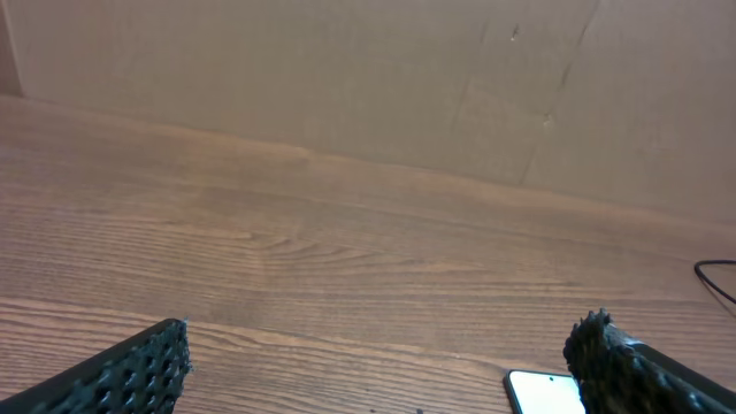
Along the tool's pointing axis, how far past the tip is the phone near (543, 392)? 12.3cm ahead.
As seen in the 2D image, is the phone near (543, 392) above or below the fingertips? The phone near (543, 392) appears below the fingertips in the 2D image.
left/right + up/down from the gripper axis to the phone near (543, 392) You'd move 13.5cm right and 18.2cm down.
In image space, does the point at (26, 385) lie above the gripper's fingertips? No.
